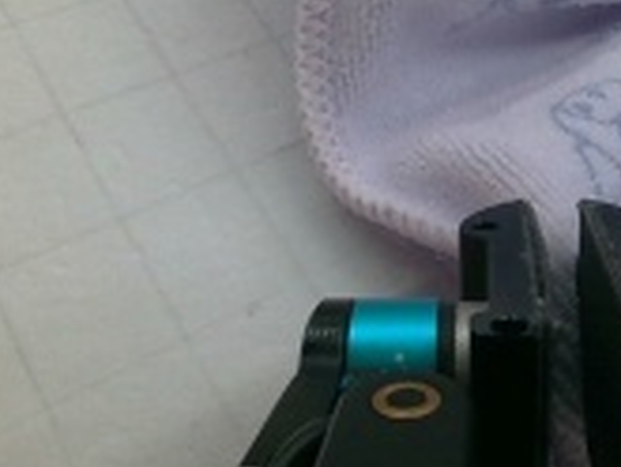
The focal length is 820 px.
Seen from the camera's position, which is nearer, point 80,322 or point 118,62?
point 80,322

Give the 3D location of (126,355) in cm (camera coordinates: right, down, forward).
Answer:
(-2.5, 1.7, 12.3)

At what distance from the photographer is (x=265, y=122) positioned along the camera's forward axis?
0.15 m

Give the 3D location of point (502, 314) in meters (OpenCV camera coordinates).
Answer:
(0.019, 0.008, 0.077)

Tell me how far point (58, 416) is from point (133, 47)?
69 millimetres

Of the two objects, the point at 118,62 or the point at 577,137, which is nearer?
the point at 577,137

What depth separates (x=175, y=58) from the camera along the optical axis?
15.5 centimetres

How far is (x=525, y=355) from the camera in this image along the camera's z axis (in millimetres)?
75

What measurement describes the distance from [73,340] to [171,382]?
15mm

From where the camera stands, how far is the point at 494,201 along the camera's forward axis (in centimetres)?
10.8

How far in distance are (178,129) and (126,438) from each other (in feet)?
0.18

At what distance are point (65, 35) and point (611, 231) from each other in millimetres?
109

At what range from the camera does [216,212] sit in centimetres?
13.7

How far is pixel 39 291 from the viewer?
129mm

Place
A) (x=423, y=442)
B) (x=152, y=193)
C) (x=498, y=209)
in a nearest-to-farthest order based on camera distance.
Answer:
(x=423, y=442) < (x=498, y=209) < (x=152, y=193)

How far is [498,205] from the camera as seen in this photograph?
0.322ft

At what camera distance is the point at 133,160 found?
0.467 feet

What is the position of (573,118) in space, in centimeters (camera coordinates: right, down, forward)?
(4.1, -1.8, 12.2)

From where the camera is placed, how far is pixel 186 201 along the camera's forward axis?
13.8 centimetres

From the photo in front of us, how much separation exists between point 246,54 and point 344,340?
3.39 inches

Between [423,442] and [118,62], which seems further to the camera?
[118,62]

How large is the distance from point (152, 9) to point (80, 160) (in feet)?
0.12

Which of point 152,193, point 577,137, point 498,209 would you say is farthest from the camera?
point 152,193
